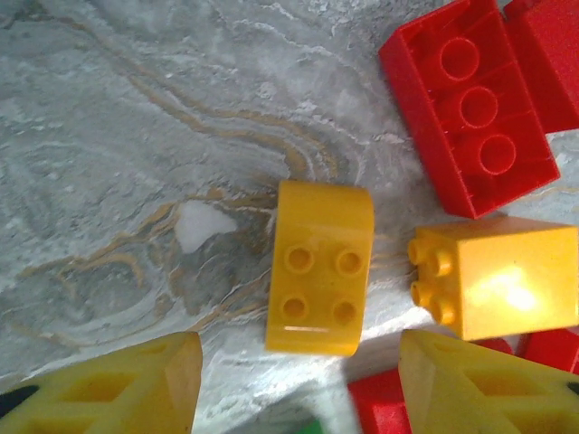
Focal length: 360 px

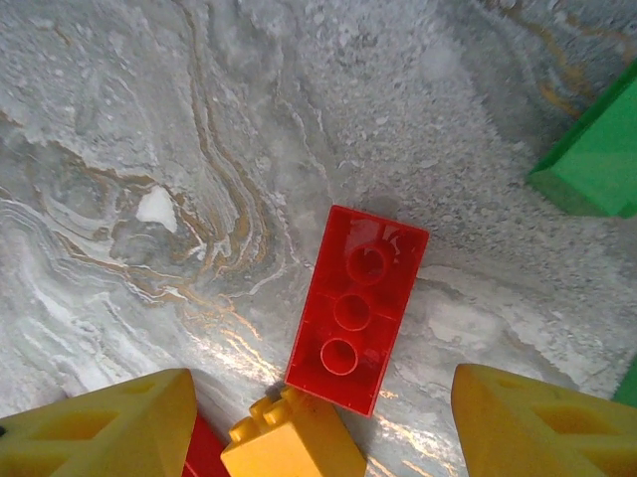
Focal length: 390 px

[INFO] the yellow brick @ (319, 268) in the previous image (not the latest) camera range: 11 centimetres
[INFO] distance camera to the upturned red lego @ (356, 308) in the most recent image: 13 centimetres
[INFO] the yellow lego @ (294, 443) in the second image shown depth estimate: 12 centimetres
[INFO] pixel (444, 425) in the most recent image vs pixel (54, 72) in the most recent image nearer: pixel (444, 425) in the most recent image
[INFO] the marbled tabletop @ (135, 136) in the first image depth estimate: 12 centimetres
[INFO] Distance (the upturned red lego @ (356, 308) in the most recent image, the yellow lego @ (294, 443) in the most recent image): 5 centimetres
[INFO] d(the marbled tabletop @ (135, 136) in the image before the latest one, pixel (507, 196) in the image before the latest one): 13 centimetres
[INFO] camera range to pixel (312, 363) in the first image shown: 14 centimetres
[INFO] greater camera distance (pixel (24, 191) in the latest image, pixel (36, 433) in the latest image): pixel (24, 191) in the latest image
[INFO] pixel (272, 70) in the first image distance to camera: 13 centimetres
